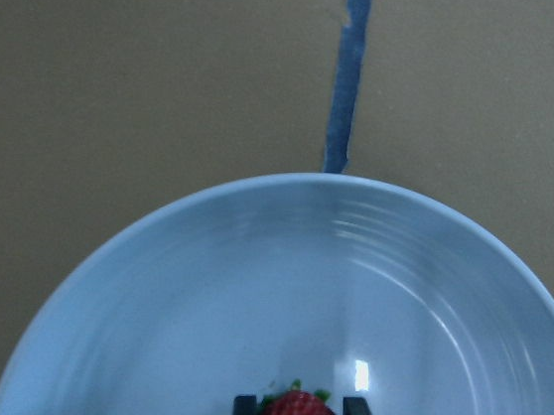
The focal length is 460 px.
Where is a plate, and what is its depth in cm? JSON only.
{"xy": [320, 256], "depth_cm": 16.6}
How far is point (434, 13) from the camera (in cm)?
17.1
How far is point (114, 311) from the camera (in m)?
0.153
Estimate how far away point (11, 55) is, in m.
0.161
